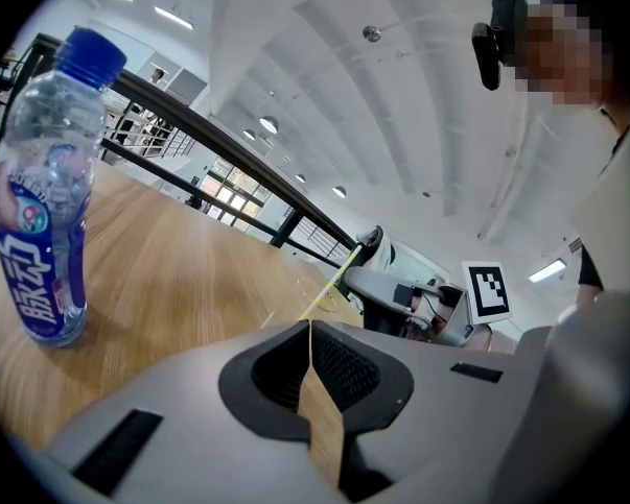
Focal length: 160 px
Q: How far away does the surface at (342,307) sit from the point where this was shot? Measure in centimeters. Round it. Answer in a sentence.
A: The surface at (342,307) lies at roughly 61 centimeters from the camera.
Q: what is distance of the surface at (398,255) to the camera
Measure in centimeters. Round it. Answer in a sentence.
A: From the viewpoint of this photo, the surface at (398,255) is 541 centimeters away.
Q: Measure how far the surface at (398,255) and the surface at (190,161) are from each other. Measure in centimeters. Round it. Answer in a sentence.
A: A straight line from the surface at (398,255) to the surface at (190,161) would be 906 centimeters long.
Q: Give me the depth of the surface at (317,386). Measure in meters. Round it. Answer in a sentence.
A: The z-distance from the camera to the surface at (317,386) is 0.21 meters.
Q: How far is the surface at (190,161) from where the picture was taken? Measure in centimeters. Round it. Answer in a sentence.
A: The estimated depth of the surface at (190,161) from the camera is 488 centimeters.
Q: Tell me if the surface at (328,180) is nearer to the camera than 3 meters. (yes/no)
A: no
